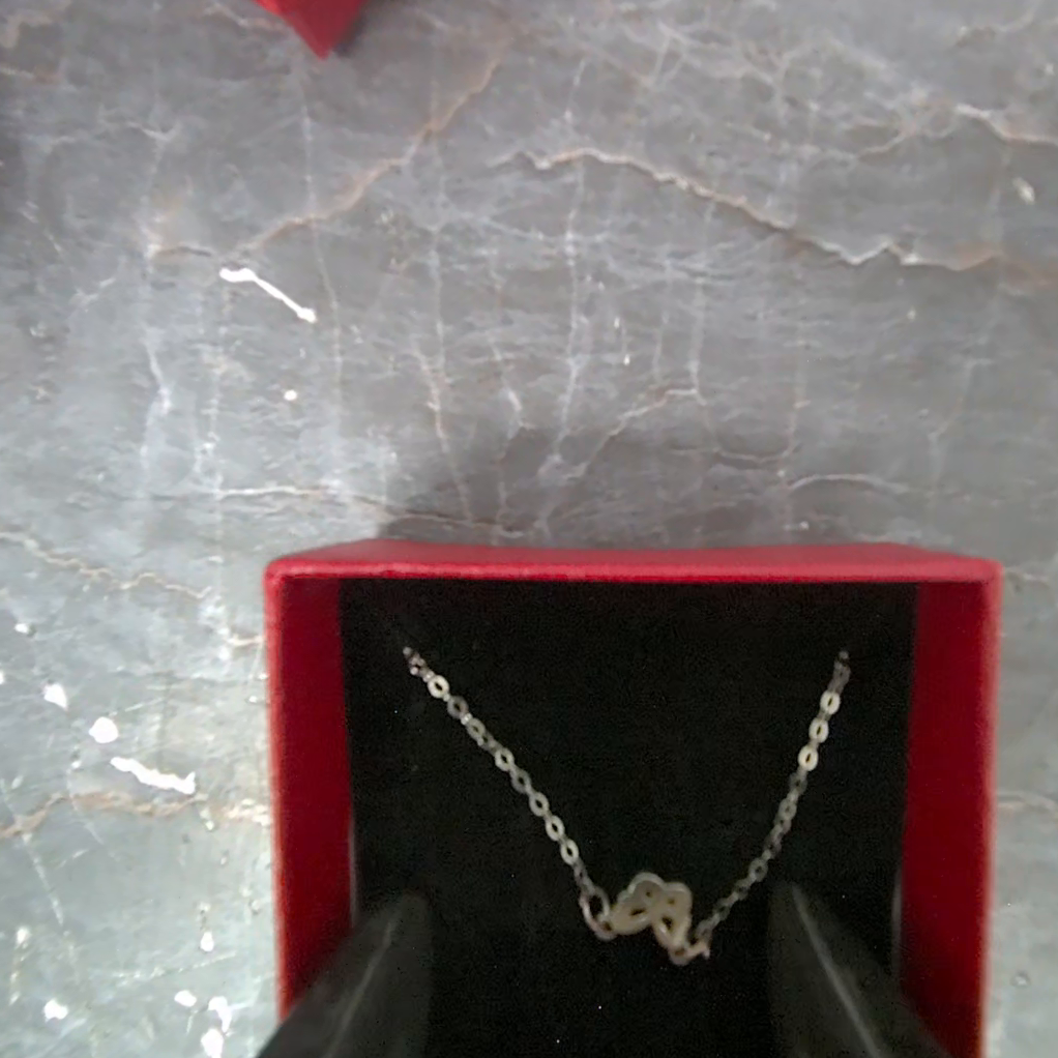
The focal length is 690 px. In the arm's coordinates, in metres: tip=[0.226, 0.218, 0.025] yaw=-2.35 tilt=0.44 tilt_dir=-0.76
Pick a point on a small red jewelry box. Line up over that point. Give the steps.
Small red jewelry box: at (312, 770)
Going straight down, the gripper lands at: (603, 873)
Gap right in the picture ≈ -0.041 m
Gap up in the picture ≈ 0.019 m
Picture right, in the arm's axes = (cos(yaw), sin(yaw)) = (cos(-2.35), sin(-2.35)) = (-0.703, -0.711)
Picture up, in the arm's axes = (-sin(yaw), cos(yaw)) = (0.711, -0.703)
Move = gap right * picture right + gap up * picture up = -0.041 * (-0.703, -0.711) + 0.019 * (0.711, -0.703) = (0.042, 0.016) m
Target = tip + move = (0.226, 0.218) + (0.042, 0.016) = (0.268, 0.234) m
Distance to move = sqrt(0.042^2 + 0.016^2) = 0.045 m
Already lined up (within 0.02 m)? 0.045 >= 0.02, so no
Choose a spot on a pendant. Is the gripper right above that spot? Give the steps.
Pendant: at (645, 908)
Going straight down, the gripper lands at: (603, 873)
Gap right in the picture ≈ 0.006 m
Gap up in the picture ≈ -0.005 m
Picture right, in the arm's axes = (cos(yaw), sin(yaw)) = (cos(-2.35), sin(-2.35)) = (-0.703, -0.711)
Picture up, in the arm's axes = (-sin(yaw), cos(yaw)) = (0.711, -0.703)
Move = gap right * picture right + gap up * picture up = 0.006 * (-0.703, -0.711) + (-0.005) * (0.711, -0.703) = (-0.008, -0.001) m
Target = tip + move = (0.226, 0.218) + (-0.008, -0.001) = (0.218, 0.217) m
Distance to move = sqrt((-0.008)^2 + (-0.001)^2) = 0.008 m
Lined up (within 0.02 m)? 0.008 < 0.02, so yes
